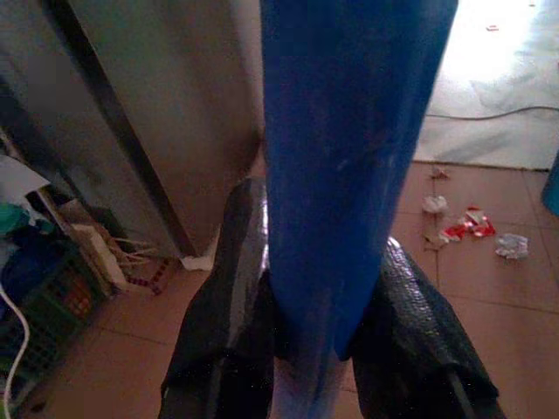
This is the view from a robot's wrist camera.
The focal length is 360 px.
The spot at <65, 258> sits 82.9 centimetres from the camera.
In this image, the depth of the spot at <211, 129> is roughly 98.1 centimetres.
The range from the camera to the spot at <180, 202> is 86.5 centimetres.
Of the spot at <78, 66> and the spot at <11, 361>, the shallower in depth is the spot at <78, 66>.
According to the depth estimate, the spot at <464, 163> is 124.4 centimetres from the camera.
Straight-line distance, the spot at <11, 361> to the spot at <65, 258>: 22.8 centimetres.
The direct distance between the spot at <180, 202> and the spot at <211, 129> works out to 24.1 centimetres.
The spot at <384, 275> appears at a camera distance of 6.8 centimetres.
